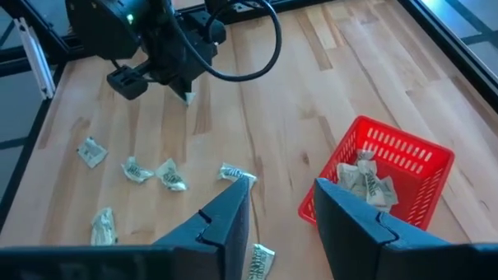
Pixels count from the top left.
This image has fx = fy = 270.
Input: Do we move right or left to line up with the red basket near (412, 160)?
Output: right
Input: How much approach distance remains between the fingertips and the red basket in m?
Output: 0.205 meters
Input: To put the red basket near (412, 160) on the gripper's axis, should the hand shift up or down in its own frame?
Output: down
